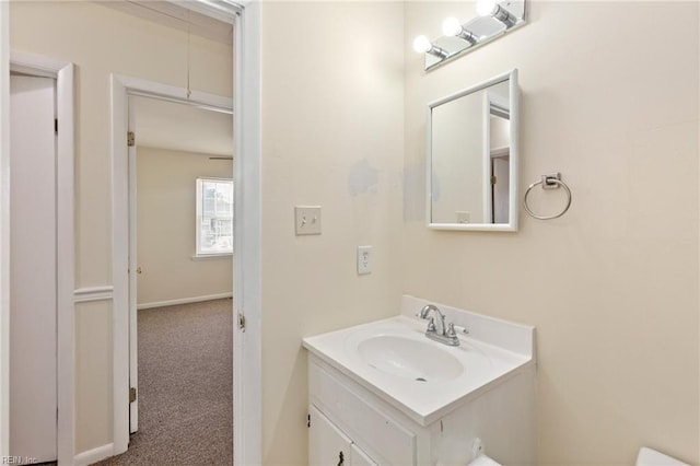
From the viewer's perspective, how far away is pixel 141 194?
14.6ft

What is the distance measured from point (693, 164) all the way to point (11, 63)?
8.52 ft

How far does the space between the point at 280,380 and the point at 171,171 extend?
454cm

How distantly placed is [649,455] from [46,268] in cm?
247

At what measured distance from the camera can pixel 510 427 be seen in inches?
40.0

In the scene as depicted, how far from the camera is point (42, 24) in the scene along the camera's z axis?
153cm

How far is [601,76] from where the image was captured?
932 millimetres

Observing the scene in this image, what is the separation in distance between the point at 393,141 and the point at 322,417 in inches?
47.7

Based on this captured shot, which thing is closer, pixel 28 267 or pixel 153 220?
pixel 28 267

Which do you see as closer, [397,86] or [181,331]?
[397,86]

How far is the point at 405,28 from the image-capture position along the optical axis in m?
1.55

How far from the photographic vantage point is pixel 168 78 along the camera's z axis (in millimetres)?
1849

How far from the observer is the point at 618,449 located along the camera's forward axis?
35.8 inches

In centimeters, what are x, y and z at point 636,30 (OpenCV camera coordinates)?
(79, -56, 87)

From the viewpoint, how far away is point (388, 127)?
149 cm

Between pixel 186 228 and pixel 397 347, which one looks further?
pixel 186 228

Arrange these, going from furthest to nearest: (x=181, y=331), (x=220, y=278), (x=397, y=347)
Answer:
(x=220, y=278) > (x=181, y=331) > (x=397, y=347)

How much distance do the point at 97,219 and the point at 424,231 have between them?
1.72 meters

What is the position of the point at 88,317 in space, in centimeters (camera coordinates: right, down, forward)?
(-139, 45, 167)

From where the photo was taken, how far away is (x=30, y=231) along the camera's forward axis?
5.10ft

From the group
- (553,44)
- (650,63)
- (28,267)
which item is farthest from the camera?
(28,267)

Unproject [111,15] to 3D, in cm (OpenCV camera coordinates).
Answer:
(-128, -116, 168)

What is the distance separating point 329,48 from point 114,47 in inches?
50.3
